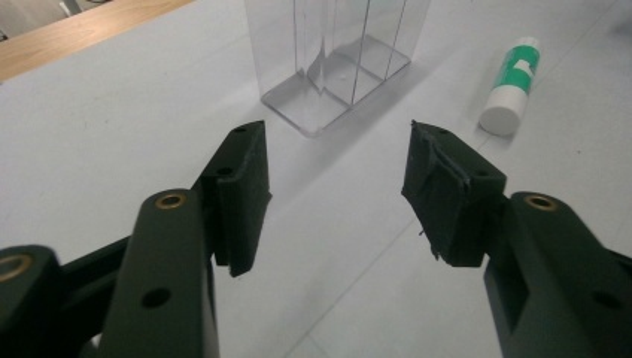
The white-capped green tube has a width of 22 mm.
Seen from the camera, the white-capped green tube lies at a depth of 220 mm.
